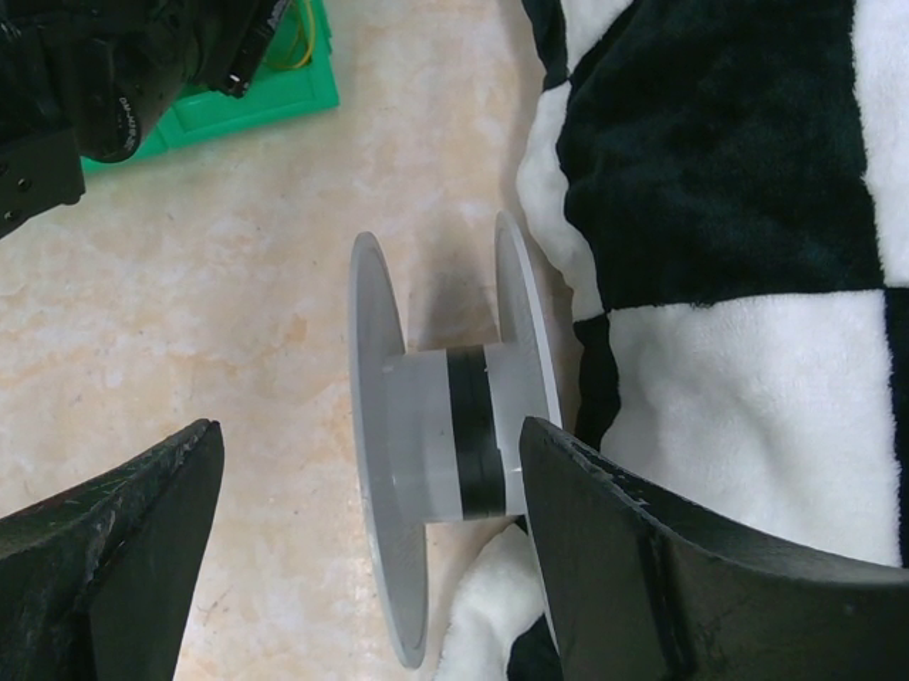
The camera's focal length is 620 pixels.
Should the hand be moved left or right to match up with the spool? To grasp the spool, the jaws have to slide right.
Moving forward 5 inches along where it's aimed, does the hand stay short of the spool? Yes or no? no
